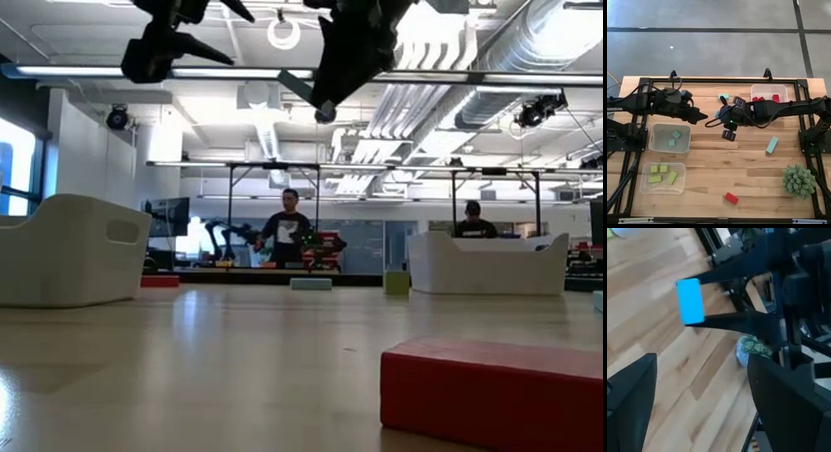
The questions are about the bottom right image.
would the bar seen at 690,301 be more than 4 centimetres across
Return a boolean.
False
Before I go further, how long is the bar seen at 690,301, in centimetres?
3.0 centimetres.
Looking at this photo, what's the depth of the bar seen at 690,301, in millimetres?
158 millimetres.
